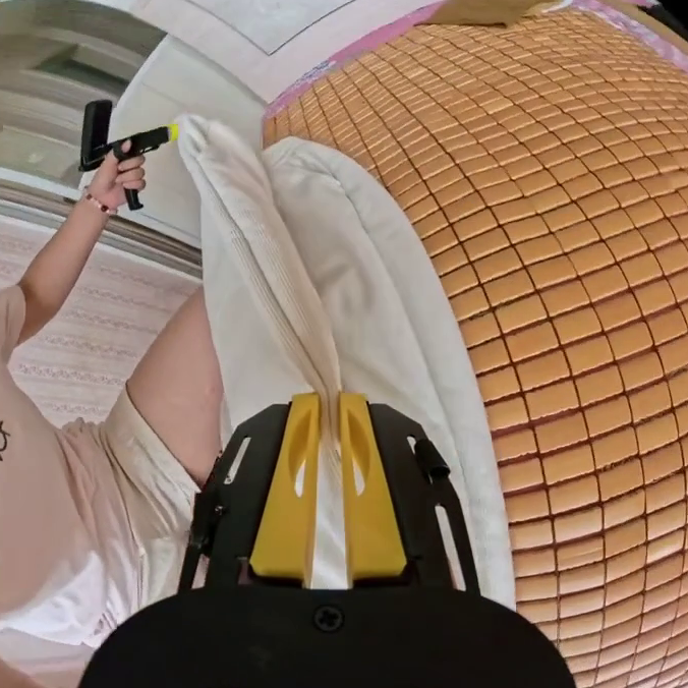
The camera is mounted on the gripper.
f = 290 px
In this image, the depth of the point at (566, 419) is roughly 16.5 centimetres.
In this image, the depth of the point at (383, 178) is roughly 31.5 centimetres.
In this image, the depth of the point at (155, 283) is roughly 125.5 centimetres.
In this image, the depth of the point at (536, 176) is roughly 22.0 centimetres.
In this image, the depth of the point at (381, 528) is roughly 6.1 centimetres.
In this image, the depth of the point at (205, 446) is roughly 36.8 centimetres.
